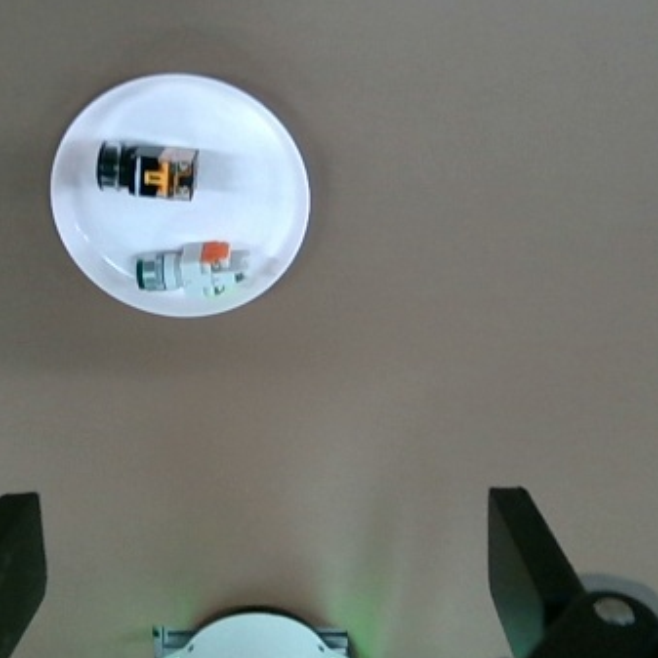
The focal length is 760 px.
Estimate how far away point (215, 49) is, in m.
0.520
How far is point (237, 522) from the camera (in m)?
0.672
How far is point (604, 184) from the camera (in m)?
0.567
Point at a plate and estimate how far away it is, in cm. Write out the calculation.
Location: (252, 192)
Edges: (51, 196), (309, 196)
Span in the image = 309 - 51 = 258 px
True span ≈ 18.4 cm
Distance = focal length × true span / span in the image = 760 × 18.4 / 258 = 54.2 cm
